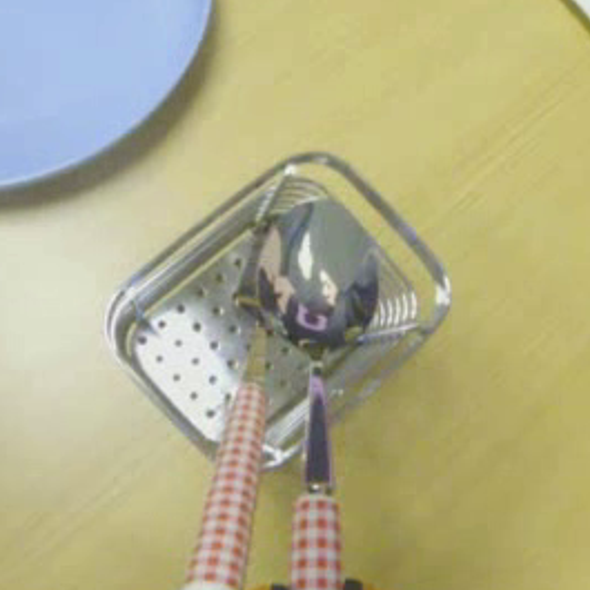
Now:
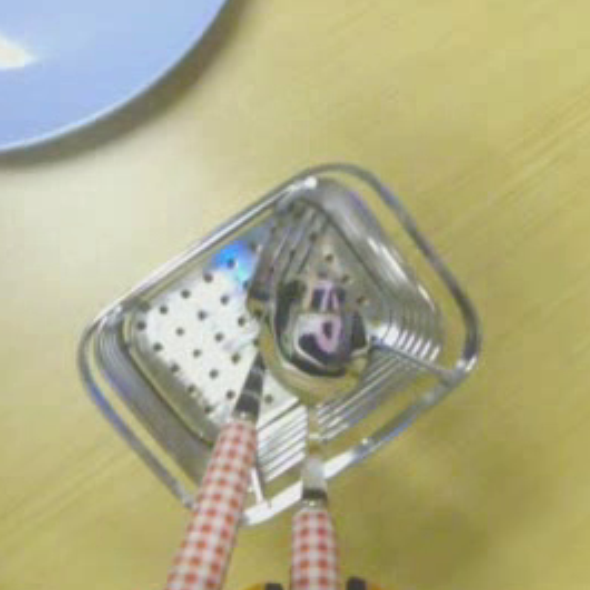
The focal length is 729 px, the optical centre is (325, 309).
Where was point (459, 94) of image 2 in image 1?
[403, 123]
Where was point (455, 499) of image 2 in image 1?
[448, 488]
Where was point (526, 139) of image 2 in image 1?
[466, 157]
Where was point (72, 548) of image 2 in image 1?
[89, 566]
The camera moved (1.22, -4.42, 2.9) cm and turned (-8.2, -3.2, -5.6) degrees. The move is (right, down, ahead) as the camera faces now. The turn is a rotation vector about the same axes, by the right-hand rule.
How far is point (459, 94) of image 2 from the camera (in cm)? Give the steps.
In image 1: (403, 123)
Lens distortion: too large to triangulate
Depth by eye ≈ 31.3 cm
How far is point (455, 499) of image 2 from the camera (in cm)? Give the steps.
In image 1: (448, 488)
Lens distortion: too large to triangulate
Depth by eye ≈ 32.5 cm
